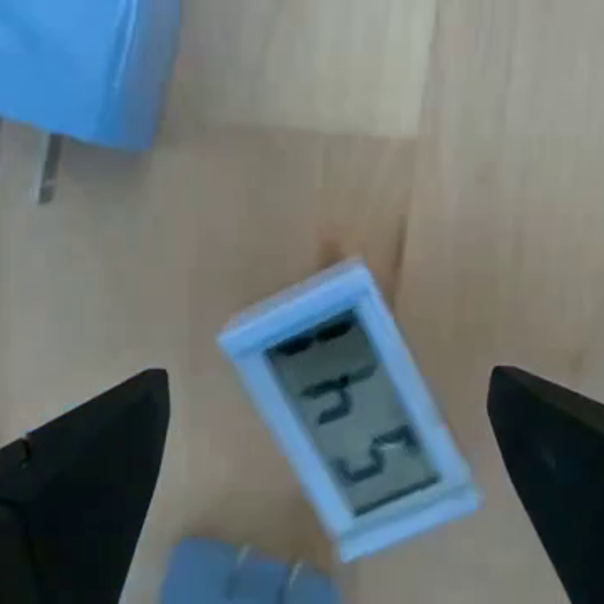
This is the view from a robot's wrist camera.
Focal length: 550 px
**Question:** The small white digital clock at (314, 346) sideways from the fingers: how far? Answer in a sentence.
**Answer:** The sideways correction needed to align the end effector with the small white digital clock at (314, 346) is 4 mm left.

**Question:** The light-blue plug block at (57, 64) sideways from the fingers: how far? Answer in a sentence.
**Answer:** The sideways correction needed to align the end effector with the light-blue plug block at (57, 64) is 49 mm left.

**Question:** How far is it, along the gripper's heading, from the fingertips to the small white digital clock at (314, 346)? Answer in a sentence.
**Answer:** The forward offset of the small white digital clock at (314, 346) from the gripper's fingertips along the gripper's axis is 10 mm.

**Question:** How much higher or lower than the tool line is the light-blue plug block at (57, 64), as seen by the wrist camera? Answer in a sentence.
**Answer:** In the gripper's own frame, the light-blue plug block at (57, 64)'s up/down displacement from the approach line is 61 mm up.

